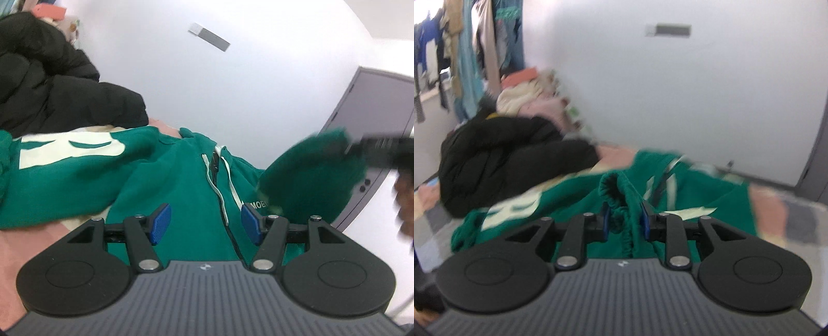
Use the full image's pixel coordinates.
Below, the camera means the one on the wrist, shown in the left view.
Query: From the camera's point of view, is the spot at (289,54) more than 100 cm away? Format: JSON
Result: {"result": true}
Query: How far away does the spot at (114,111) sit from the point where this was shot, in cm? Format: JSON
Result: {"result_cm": 45.9}
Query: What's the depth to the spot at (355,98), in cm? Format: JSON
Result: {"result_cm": 152.8}
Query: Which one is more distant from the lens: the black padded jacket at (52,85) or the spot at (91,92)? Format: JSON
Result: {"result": "spot at (91,92)"}
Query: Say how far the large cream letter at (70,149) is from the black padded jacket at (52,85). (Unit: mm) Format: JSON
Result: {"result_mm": 201}
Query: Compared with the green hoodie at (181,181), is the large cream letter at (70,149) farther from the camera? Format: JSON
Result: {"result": false}
